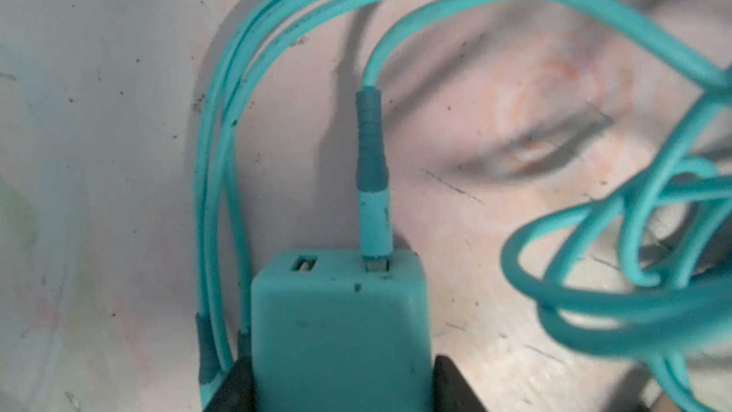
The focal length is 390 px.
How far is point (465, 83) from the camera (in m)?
0.10
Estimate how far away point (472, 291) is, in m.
0.10
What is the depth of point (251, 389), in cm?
8.5
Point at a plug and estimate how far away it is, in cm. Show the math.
Position in the image: (338, 328)
Edges: (250, 356), (432, 355)
Apparent size = sqrt((432 - 250)^2 + (356 - 355)^2) = 182 px
Actual size: about 3.8 cm
Depth = focal length * actual size / apparent size = 390 * 3.8 / 182 = 8.1 cm
